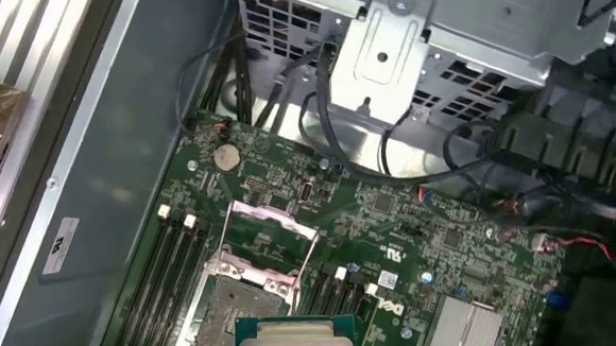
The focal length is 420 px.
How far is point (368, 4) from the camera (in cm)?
24.8
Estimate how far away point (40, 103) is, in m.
0.35
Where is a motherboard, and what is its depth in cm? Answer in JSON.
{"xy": [260, 228], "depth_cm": 31.9}
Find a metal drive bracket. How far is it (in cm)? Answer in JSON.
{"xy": [386, 48], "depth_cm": 24.4}
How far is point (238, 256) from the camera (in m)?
0.32
